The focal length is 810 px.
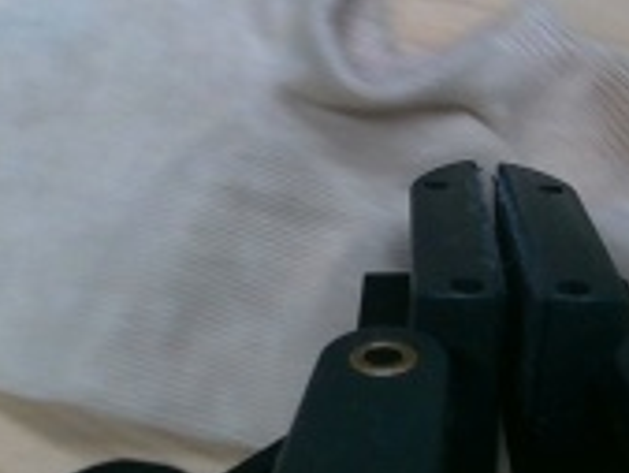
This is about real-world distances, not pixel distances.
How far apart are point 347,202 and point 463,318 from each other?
33mm

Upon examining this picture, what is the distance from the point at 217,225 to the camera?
0.102 m

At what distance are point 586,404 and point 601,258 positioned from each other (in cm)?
1.4

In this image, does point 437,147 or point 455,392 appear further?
point 437,147

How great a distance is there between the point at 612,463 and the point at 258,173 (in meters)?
0.055

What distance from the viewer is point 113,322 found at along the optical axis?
11.5 centimetres

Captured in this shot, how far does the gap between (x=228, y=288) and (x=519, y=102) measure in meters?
0.047

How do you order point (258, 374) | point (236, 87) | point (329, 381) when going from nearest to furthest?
point (329, 381)
point (258, 374)
point (236, 87)

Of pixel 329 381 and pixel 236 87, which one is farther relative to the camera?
pixel 236 87

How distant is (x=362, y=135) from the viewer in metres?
0.110

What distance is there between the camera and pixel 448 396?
6.7 centimetres

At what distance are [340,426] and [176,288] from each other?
0.042 m

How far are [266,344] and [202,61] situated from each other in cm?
4.7

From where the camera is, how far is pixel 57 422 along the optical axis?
0.111 metres

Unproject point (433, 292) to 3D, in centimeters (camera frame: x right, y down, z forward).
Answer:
(1.1, 0.5, 7.4)

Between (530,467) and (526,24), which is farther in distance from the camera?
(526,24)

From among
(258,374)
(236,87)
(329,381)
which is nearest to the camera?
(329,381)

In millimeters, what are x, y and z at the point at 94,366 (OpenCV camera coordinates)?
(-28, 17, 112)

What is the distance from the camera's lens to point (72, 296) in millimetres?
118

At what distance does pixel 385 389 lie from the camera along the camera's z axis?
6.6 cm

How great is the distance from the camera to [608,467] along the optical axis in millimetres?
72

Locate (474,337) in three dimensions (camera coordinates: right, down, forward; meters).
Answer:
(0.015, 0.009, 0.074)

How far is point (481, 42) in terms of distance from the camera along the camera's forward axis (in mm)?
112
